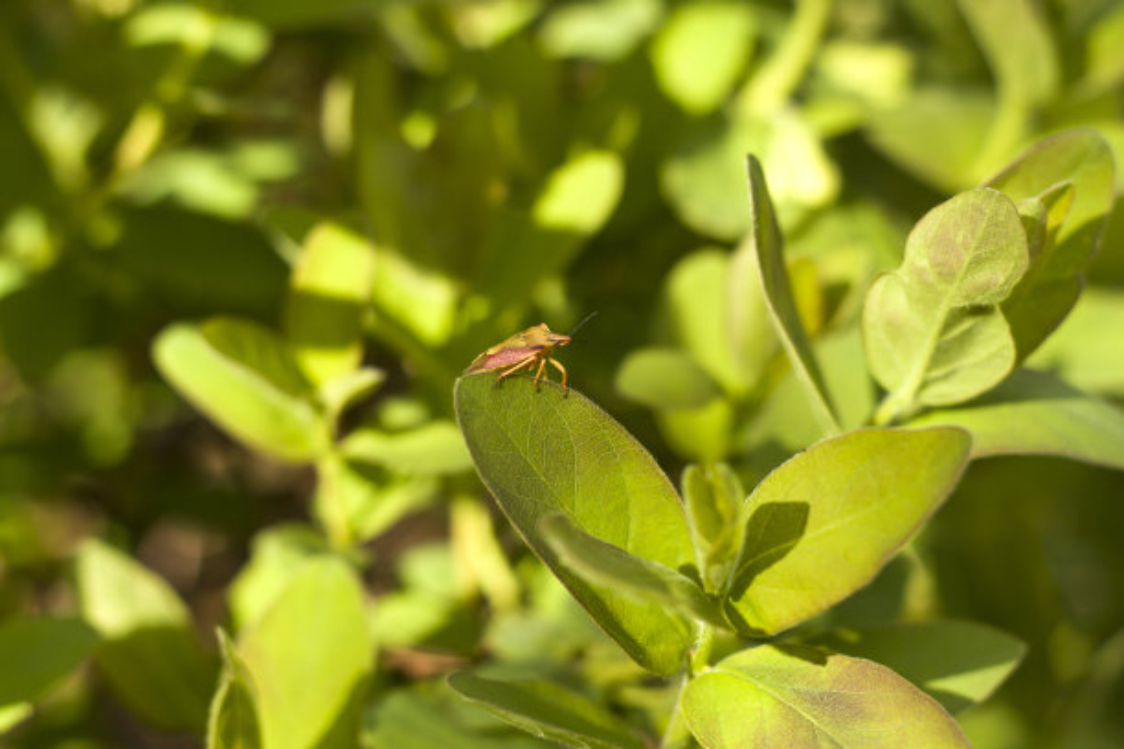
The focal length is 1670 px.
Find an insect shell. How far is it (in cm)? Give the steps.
Location: (524, 355)
Edge pixels: (465, 369), (568, 342)
Span in the image = √((568 − 465)² + (369 − 342)²) = 106 px
True span ≈ 1.2 cm
Depth = focal length × true span ÷ span in the image = 1670 × 1.2 ÷ 106 = 18.9 cm
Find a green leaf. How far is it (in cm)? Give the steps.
Location: (586, 491)
Edge pixels: (487, 377), (689, 641)
Span in the image = √((689 − 487)² + (641 − 377)²) = 332 px
True span ≈ 3.5 cm
Depth = focal length × true span ÷ span in the image = 1670 × 3.5 ÷ 332 = 17.6 cm
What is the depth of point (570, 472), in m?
0.177
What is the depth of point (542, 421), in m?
0.176
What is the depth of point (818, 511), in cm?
17.5
